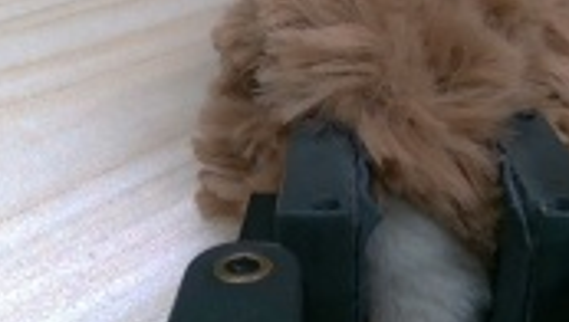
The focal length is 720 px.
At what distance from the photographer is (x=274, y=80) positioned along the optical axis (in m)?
0.092

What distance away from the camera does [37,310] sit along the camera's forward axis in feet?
0.383

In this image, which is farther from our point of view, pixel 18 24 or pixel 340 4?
pixel 18 24

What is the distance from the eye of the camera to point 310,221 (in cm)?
7.3

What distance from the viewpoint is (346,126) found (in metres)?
0.088

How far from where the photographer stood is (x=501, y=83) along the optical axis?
0.291ft

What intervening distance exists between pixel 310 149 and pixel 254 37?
23 mm

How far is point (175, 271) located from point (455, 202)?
0.184ft

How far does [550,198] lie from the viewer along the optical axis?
0.239 ft

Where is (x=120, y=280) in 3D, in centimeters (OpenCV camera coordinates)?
(-2.6, 1.9, 12.1)

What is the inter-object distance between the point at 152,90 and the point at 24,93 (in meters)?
0.024

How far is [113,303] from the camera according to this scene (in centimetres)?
11.8

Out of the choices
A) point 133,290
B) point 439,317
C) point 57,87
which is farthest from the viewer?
point 57,87

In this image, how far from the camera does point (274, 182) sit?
0.324 feet

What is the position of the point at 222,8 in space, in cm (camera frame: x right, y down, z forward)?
(-1.4, -3.4, 16.1)

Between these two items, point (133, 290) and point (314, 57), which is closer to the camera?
point (314, 57)

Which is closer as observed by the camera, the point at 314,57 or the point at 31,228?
the point at 314,57

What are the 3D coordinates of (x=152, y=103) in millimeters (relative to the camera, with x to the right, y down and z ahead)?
(-25, -11, 143)

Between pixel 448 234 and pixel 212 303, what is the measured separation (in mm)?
32

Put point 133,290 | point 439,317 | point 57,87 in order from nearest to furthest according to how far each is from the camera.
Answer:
point 439,317 → point 133,290 → point 57,87

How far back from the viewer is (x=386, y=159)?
86 mm

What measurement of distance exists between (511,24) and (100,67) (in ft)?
0.287
